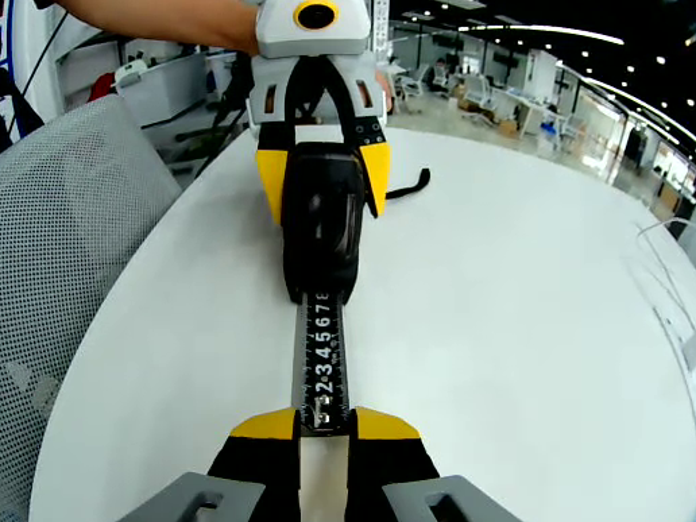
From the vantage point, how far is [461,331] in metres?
0.17

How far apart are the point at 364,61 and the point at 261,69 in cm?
7.6

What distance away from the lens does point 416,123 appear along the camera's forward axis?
309.1 centimetres

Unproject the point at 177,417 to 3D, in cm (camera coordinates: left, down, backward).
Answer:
(8.9, 8.3, -11.5)

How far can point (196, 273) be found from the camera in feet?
0.64

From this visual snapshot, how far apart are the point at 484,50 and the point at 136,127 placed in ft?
20.37

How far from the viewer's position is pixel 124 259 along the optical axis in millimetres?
213

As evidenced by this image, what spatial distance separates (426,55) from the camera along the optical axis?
167.04 inches

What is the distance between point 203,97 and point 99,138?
1.13 metres

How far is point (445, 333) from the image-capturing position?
0.17m

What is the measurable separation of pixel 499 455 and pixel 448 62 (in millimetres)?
5997

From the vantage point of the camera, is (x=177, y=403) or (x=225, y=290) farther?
(x=225, y=290)

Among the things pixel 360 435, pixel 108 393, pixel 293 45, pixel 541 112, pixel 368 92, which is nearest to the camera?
pixel 360 435

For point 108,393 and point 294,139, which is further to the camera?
point 294,139

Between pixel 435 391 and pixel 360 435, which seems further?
pixel 435 391

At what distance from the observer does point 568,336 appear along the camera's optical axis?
0.17 meters

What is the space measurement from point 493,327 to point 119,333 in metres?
0.26

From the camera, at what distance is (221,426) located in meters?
0.12

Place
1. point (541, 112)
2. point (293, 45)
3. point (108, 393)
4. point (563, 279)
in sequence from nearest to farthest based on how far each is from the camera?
point (108, 393)
point (293, 45)
point (563, 279)
point (541, 112)

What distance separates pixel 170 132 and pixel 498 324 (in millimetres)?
1199

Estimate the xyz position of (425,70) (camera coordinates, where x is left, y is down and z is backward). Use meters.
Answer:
(-1.485, -3.476, -4.270)

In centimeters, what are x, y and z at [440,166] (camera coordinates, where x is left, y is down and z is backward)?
(-13.4, -13.5, -38.1)

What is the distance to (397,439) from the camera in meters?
0.08
